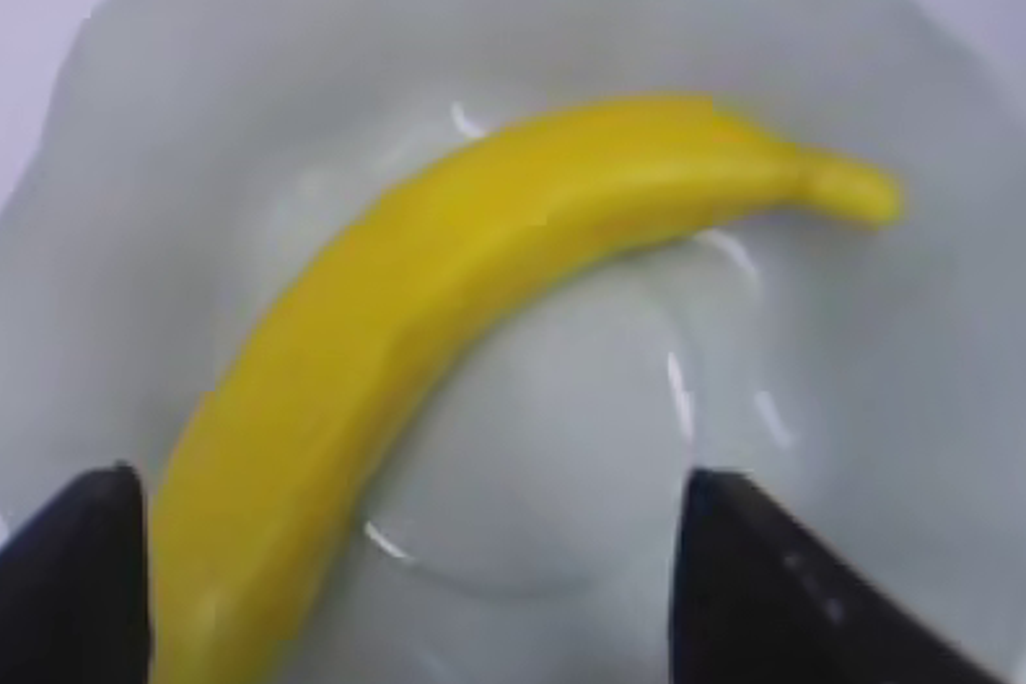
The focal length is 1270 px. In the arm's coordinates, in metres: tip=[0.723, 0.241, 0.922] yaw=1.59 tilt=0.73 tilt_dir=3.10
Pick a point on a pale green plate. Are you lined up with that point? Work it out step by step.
Pale green plate: at (900, 86)
Spot straight below the gripper: (351, 634)
Error right in the picture ≈ 0.111 m
Error up in the picture ≈ 0.108 m
Picture right, in the arm's axes = (cos(yaw), sin(yaw)) = (cos(1.59), sin(1.59)) = (-0.019, 1.000)
Picture up, in the arm's axes = (-sin(yaw), cos(yaw)) = (-1.000, -0.019)
Move = error right × picture right + error up × picture up = 0.111 × (-0.019, 1.000) + 0.108 × (-1.000, -0.019) = (-0.110, 0.109) m
Goal = tip + move = (0.723, 0.241) + (-0.110, 0.109) = (0.613, 0.350) m
Length of the move = √((-0.110)² + 0.109²) = 0.155 m
Lined up (within 0.02 m)? 0.155 ≥ 0.02, so no
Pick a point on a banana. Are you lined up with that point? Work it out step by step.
Banana: at (433, 294)
Spot straight below the gripper: (351, 634)
Error right in the picture ≈ 0.014 m
Error up in the picture ≈ 0.061 m
Picture right, in the arm's axes = (cos(yaw), sin(yaw)) = (cos(1.59), sin(1.59)) = (-0.019, 1.000)
Picture up, in the arm's axes = (-sin(yaw), cos(yaw)) = (-1.000, -0.019)
Move = error right × picture right + error up × picture up = 0.014 × (-0.019, 1.000) + 0.061 × (-1.000, -0.019) = (-0.061, 0.013) m
Goal = tip + move = (0.723, 0.241) + (-0.061, 0.013) = (0.662, 0.254) m
Length of the move = √((-0.061)² + 0.013²) = 0.062 m
Lined up (within 0.02 m)? 0.062 ≥ 0.02, so no
